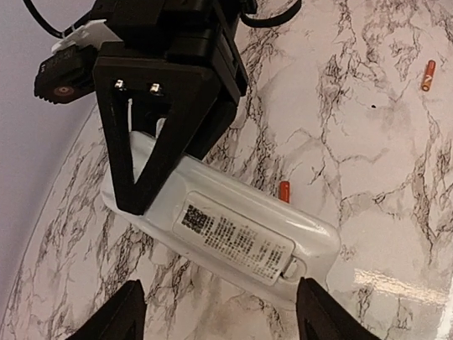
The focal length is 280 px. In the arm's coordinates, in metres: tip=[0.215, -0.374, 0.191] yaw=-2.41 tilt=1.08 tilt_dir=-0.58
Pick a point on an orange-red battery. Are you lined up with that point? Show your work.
Orange-red battery: at (283, 185)
Going straight down, the gripper lands at: (257, 299)
Gap right in the picture ≈ -0.008 m, ignoring height (the point only appears right of the landing spot because of the viewpoint)
Gap up in the picture ≈ 0.120 m
Picture right, in the arm's axes = (cos(yaw), sin(yaw)) = (cos(-2.41), sin(-2.41)) = (-0.744, -0.668)
Picture up, in the arm's axes = (-sin(yaw), cos(yaw)) = (0.668, -0.744)
Move = gap right * picture right + gap up * picture up = -0.008 * (-0.744, -0.668) + 0.120 * (0.668, -0.744) = (0.086, -0.084) m
Target = tip + move = (0.215, -0.374) + (0.086, -0.084) = (0.301, -0.458) m
Distance to move = sqrt(0.086^2 + (-0.084)^2) = 0.120 m
Lined up (within 0.02 m)? 0.120 >= 0.02, so no
